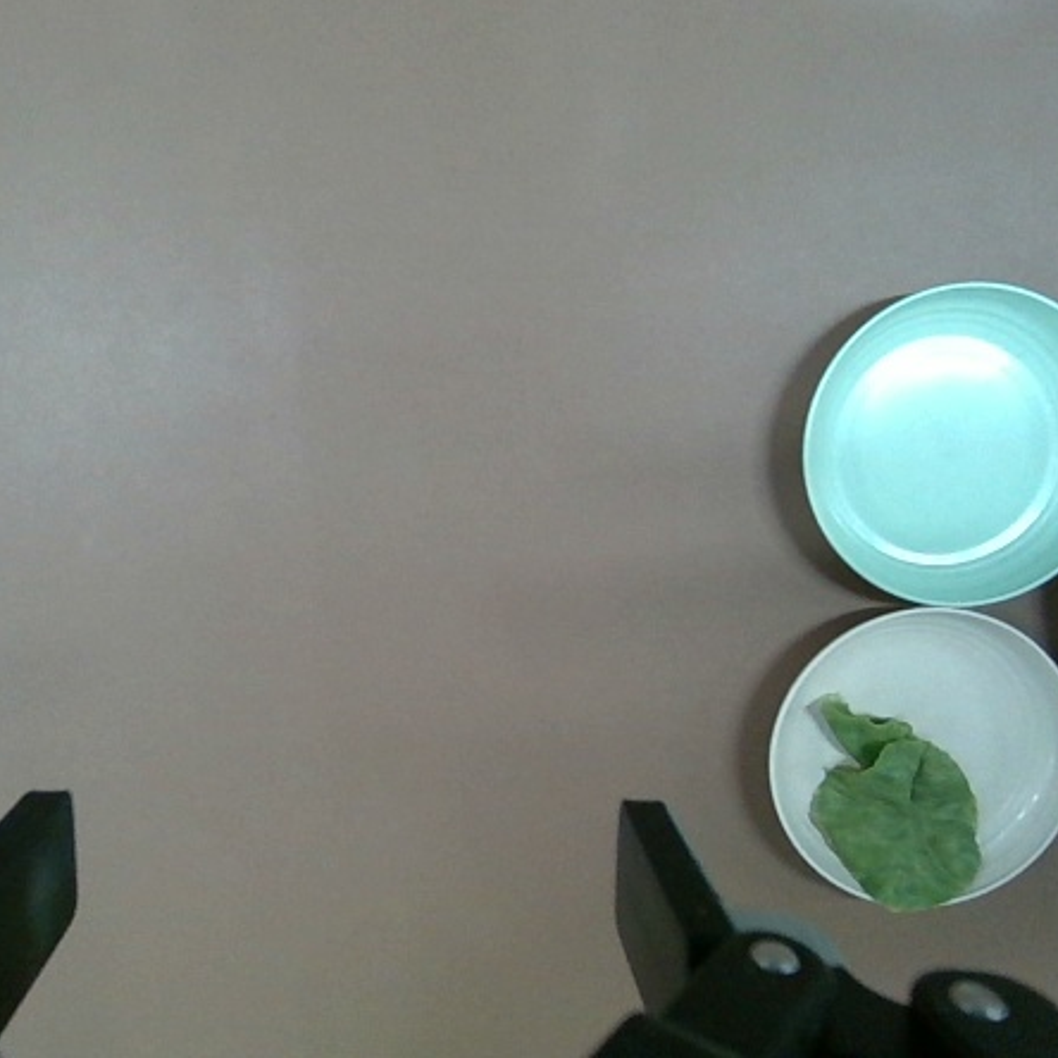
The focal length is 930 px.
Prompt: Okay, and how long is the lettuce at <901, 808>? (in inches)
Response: Maybe 6.1 in.

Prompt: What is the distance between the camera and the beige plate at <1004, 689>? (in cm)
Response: Maybe 59.1 cm.

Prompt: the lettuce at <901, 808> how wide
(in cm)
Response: 9.7 cm or so.

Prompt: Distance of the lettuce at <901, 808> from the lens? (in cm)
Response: Around 58.9 cm.

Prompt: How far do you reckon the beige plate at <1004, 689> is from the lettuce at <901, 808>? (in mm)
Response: Roughly 102 mm.

